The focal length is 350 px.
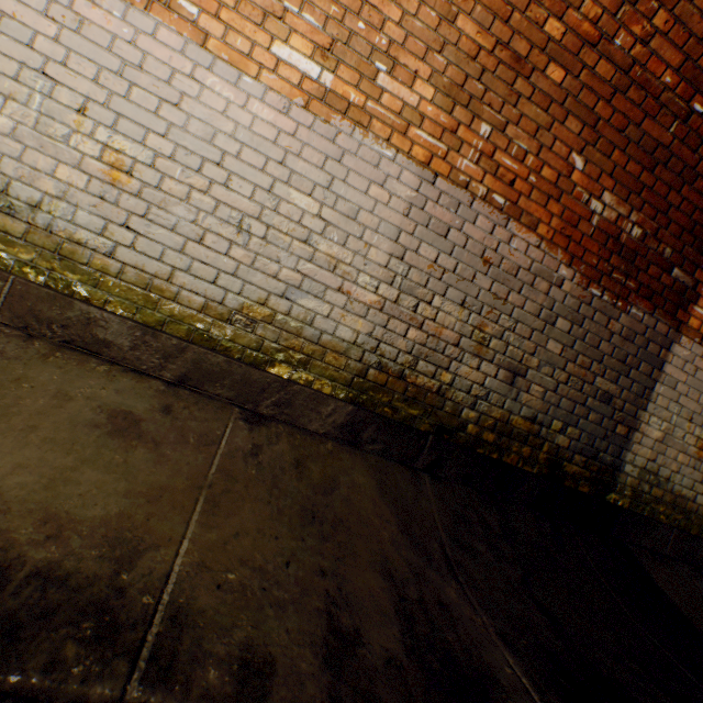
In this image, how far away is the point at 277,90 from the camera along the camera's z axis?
210 centimetres

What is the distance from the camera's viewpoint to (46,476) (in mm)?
1206

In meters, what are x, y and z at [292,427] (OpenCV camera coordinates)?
(-0.34, 0.45, 2.05)

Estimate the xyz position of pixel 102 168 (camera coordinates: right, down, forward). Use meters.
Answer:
(-1.36, -1.00, 1.92)

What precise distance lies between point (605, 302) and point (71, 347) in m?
3.63

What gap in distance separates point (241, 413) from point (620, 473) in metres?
3.13

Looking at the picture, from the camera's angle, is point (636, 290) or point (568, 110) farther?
point (636, 290)

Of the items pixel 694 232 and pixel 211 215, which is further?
pixel 694 232

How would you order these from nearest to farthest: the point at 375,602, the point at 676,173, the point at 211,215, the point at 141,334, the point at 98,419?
the point at 375,602 < the point at 98,419 < the point at 141,334 < the point at 211,215 < the point at 676,173

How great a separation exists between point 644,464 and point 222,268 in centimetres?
372

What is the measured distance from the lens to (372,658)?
3.51 feet

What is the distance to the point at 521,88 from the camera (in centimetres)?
241

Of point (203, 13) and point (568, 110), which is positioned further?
point (568, 110)

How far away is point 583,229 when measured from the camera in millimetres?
2689

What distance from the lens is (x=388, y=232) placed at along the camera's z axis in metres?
2.33

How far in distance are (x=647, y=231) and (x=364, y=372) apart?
258 cm

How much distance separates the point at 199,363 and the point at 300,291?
734 millimetres

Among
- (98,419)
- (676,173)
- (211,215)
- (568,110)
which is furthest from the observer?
(676,173)

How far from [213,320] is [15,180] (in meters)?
1.19

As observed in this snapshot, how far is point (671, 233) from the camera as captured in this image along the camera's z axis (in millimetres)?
2869

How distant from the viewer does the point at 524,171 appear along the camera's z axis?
2525 mm

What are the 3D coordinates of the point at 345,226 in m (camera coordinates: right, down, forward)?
(-0.04, -0.80, 2.26)

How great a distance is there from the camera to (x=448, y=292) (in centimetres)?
247
